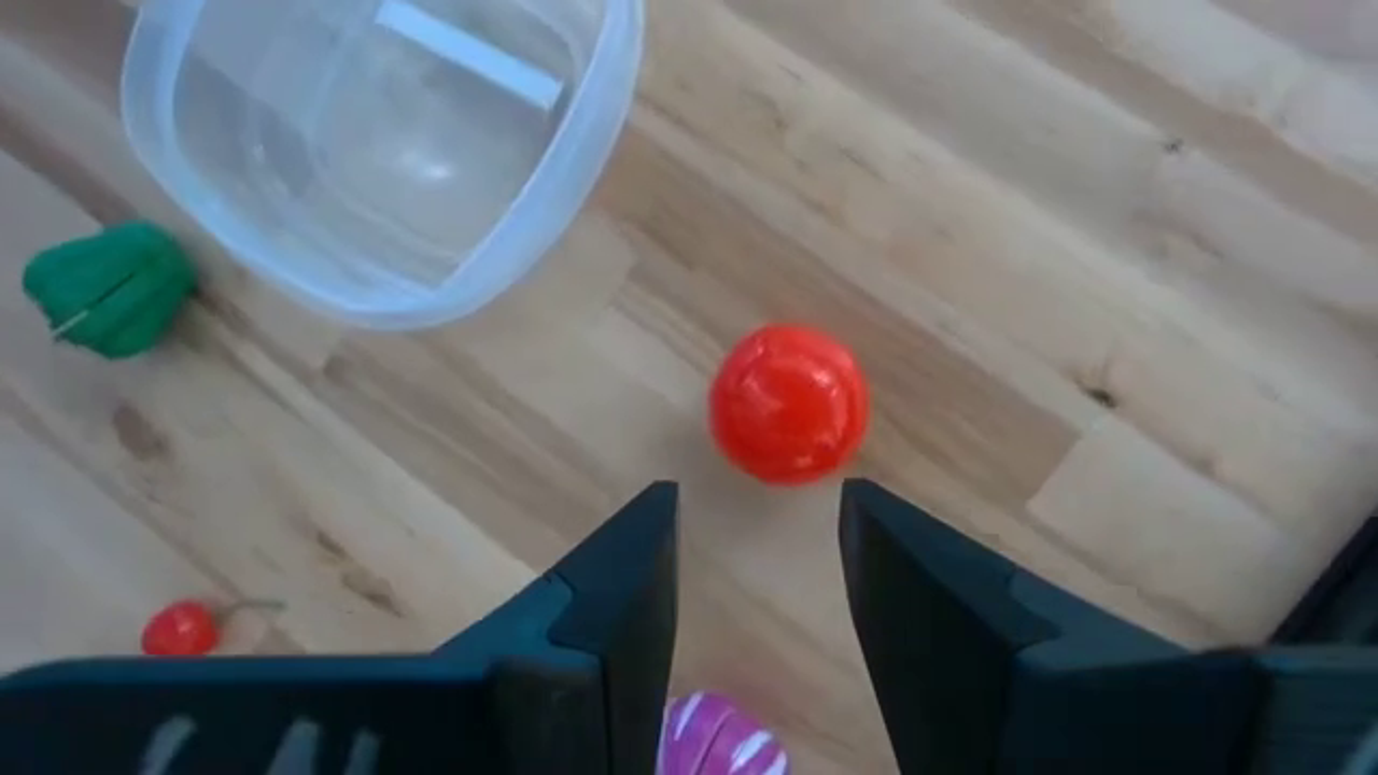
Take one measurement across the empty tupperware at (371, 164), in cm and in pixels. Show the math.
True size ≈ 18.2 cm
Endpoints: (141, 164), (603, 164)
Size in the image = 603 − 141 = 462 px
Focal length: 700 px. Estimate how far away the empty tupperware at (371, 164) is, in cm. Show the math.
Distance = focal length × true size ÷ size in the image = 700 × 18.2 ÷ 462 = 27.6 cm
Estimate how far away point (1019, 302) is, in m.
0.25
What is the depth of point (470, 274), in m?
0.28
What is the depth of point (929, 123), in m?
0.26
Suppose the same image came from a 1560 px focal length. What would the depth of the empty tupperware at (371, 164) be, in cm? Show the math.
Distance = focal length × true size ÷ size in the image = 1560 × 18.2 ÷ 462 = 61.5 cm
